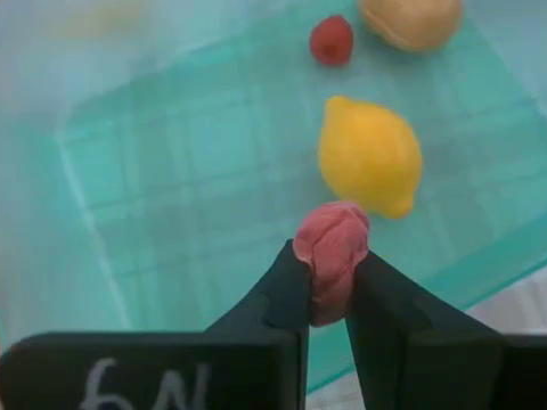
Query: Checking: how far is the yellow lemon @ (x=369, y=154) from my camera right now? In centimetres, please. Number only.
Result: 15.2
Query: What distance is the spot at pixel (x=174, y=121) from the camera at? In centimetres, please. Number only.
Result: 20.6
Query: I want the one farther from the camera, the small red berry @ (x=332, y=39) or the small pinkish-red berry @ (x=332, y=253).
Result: small red berry
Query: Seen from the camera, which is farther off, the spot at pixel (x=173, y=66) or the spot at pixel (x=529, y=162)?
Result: spot at pixel (x=173, y=66)
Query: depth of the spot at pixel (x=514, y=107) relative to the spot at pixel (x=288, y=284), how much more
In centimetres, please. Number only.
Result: 11.7
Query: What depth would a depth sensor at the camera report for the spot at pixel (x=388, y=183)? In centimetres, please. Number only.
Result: 15.4
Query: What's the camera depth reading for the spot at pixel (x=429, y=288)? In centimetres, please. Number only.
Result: 17.4
